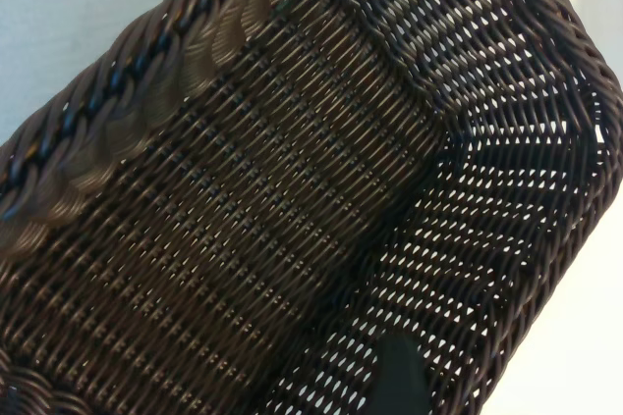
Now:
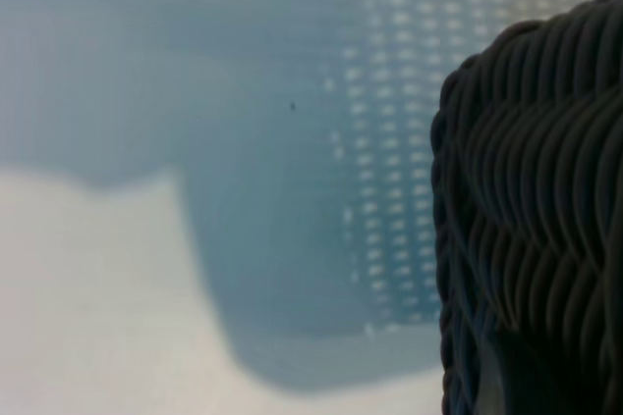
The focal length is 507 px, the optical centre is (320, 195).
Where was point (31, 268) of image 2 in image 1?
out of view
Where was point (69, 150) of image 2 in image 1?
out of view
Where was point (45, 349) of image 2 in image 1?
out of view
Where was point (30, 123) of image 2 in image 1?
out of view
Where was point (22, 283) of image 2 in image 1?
out of view
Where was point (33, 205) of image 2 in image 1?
out of view
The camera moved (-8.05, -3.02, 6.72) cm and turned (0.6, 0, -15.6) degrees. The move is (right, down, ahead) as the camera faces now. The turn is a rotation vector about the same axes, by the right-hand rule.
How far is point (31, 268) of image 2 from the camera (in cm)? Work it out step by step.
Match in image 1: out of view, so can't triangulate
Depth by eye ≈ 14.5 cm
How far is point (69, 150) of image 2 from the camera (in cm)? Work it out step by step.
Match in image 1: out of view, so can't triangulate
Depth by eye ≈ 14.1 cm
